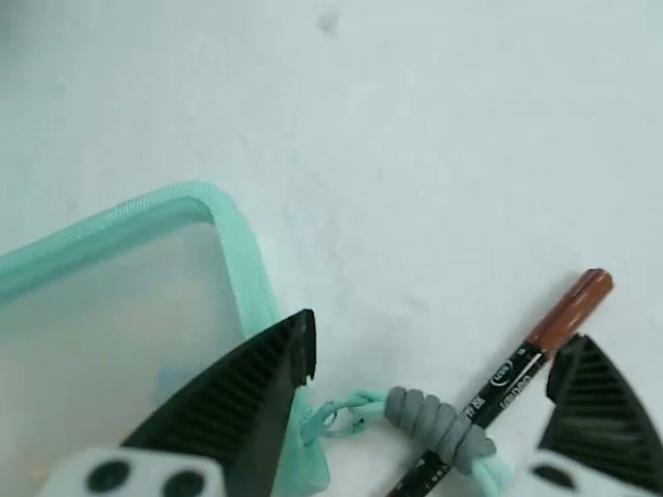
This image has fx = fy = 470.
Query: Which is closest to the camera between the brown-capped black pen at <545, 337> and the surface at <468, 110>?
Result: The brown-capped black pen at <545, 337>.
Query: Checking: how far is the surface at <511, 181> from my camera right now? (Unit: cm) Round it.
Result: 21cm.
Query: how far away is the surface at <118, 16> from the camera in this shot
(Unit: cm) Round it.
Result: 26cm.
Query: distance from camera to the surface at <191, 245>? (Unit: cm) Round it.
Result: 22cm.
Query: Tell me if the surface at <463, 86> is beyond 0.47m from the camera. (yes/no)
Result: No.
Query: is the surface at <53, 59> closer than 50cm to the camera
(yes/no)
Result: Yes.
